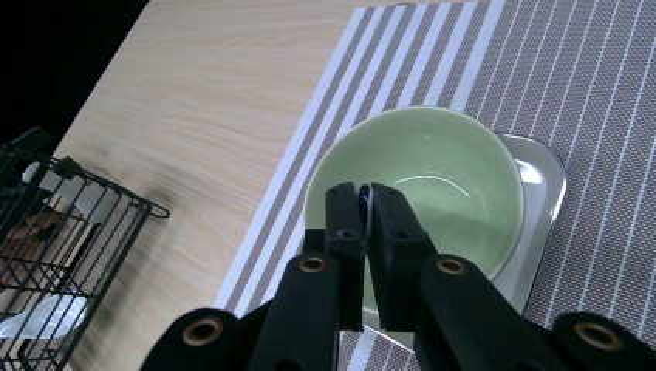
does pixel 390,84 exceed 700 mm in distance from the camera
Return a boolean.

false

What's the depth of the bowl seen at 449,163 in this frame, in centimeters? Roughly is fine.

22

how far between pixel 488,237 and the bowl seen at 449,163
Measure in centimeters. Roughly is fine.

5

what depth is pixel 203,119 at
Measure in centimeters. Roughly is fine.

42

